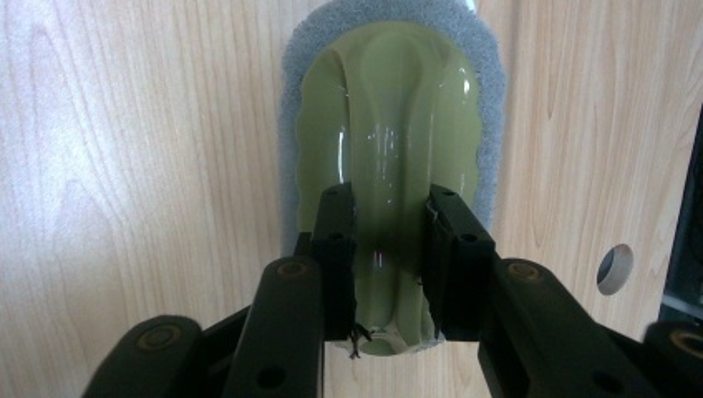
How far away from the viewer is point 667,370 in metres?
0.06

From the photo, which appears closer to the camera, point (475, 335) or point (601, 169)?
point (475, 335)

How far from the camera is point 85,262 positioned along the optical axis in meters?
0.16

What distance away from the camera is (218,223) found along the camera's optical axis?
0.591 feet

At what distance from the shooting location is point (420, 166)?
9.1 cm

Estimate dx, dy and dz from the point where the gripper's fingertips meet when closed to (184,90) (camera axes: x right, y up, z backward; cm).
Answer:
(-8.3, 5.5, -4.9)

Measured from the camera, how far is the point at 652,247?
34.8 cm

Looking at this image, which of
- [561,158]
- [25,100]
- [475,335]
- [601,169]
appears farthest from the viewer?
[601,169]

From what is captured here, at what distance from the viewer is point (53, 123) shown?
145 mm

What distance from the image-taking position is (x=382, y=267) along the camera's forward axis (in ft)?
0.31

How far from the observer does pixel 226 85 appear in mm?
167

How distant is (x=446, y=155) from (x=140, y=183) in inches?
5.43

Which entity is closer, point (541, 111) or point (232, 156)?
point (232, 156)

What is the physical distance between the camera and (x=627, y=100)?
0.928 ft

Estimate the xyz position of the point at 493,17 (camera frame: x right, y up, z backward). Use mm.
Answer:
(86, 109, -216)

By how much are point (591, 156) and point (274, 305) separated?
302 mm

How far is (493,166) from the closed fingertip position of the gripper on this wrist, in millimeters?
49

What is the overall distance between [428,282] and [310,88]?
0.188 ft

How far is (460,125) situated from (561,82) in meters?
0.20

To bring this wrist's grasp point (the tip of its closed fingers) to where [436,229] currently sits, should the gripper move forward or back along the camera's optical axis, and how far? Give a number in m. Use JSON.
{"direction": "back", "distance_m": 0.029}

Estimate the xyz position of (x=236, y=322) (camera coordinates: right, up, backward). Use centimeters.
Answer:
(-2.2, -2.3, -6.8)

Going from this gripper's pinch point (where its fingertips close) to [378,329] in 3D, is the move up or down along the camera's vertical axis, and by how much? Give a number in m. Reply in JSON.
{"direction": "down", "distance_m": 0.029}

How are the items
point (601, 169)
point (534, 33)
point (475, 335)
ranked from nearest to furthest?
point (475, 335) < point (534, 33) < point (601, 169)

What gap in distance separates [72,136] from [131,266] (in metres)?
0.06

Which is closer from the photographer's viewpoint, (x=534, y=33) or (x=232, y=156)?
(x=232, y=156)

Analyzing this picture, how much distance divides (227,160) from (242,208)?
0.03 m

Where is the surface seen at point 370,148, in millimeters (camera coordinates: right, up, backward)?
(5, 12, -90)
